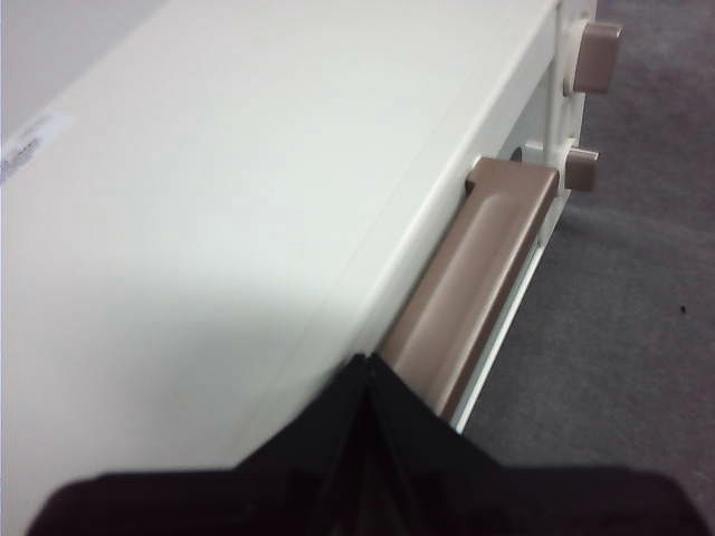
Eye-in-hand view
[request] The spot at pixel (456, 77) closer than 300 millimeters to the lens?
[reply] yes
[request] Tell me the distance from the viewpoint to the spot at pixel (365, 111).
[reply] 175 millimeters
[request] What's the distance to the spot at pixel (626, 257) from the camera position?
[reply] 355 millimeters
